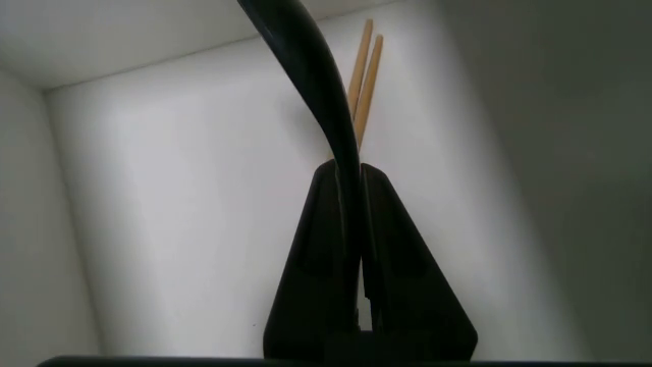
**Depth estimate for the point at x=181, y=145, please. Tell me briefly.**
About 198 mm.

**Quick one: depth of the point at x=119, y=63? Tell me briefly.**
Around 182 mm.

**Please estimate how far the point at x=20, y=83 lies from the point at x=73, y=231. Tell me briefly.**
80 mm or so.

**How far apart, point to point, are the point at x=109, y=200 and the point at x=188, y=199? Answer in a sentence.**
I get 43 mm.

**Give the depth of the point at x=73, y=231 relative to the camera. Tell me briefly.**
176 mm.

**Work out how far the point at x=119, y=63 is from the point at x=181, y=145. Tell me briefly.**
Roughly 54 mm in a straight line.

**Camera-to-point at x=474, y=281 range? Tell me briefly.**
Depth: 195 mm.

